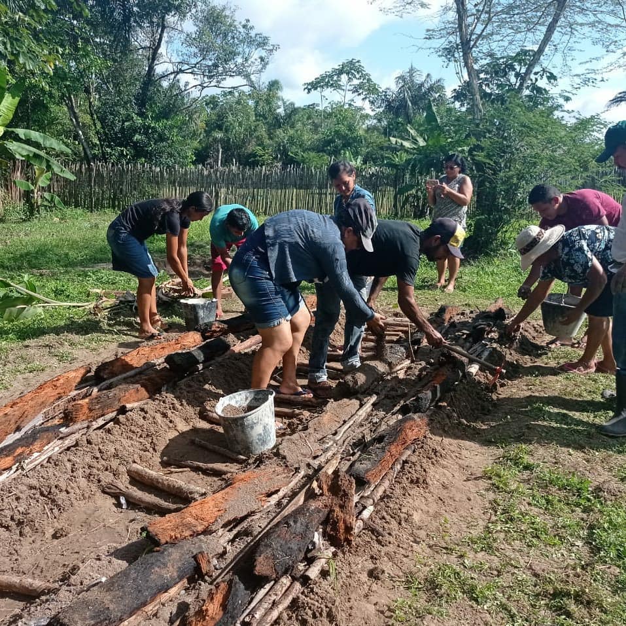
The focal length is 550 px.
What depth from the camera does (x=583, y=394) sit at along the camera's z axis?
15.8ft

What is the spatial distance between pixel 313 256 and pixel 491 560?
7.32 feet

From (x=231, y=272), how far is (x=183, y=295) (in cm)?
366

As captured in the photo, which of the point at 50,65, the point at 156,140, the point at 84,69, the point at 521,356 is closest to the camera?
the point at 521,356

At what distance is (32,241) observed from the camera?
39.6 ft

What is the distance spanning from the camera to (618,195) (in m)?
16.1

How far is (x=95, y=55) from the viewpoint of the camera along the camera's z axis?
17719mm

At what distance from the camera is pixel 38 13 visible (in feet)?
39.0

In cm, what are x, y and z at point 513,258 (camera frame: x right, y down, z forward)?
(406, -110, 1109)

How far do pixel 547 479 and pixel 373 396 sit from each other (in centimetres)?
143

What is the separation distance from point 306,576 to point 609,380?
3841mm

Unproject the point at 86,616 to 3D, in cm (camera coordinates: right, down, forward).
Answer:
(-85, 114, 206)

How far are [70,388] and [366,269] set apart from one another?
2672 millimetres

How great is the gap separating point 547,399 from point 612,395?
53 cm

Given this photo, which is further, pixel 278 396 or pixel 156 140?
pixel 156 140

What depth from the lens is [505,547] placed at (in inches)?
112

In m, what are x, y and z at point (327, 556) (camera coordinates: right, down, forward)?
(0.07, 1.18, 2.67)

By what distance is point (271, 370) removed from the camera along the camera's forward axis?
4094 millimetres

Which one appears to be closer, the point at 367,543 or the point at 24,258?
the point at 367,543

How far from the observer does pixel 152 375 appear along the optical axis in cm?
465

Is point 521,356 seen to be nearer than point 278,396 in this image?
No

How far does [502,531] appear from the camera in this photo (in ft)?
9.76

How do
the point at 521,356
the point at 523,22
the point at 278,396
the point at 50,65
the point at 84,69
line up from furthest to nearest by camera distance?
the point at 84,69
the point at 523,22
the point at 50,65
the point at 521,356
the point at 278,396
